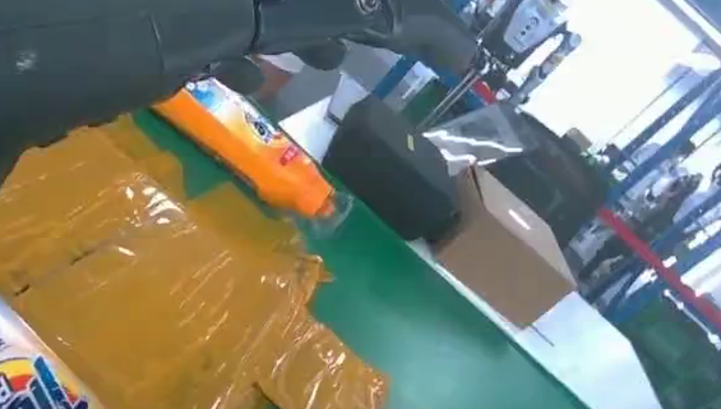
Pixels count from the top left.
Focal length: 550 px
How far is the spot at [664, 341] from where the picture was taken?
Around 2.80m
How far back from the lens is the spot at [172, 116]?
Around 0.58m
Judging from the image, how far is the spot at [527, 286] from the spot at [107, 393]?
Around 0.70m
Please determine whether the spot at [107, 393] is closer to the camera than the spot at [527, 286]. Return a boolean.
True
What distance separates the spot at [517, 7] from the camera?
Around 3.19m
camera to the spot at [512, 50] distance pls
Around 3.27m
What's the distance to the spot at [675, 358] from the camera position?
Around 2.80m
